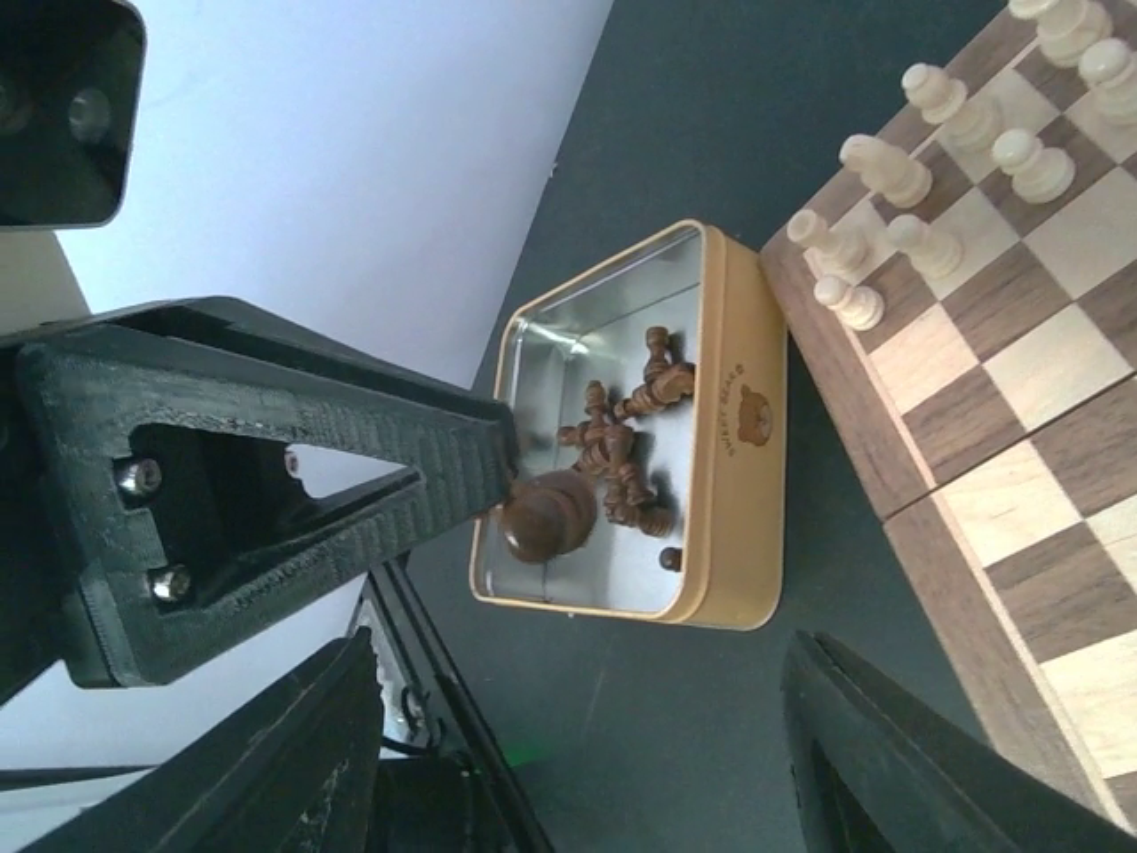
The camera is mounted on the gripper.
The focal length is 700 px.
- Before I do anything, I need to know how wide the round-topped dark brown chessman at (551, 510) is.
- about 1.9 cm
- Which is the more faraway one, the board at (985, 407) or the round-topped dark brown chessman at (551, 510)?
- the board
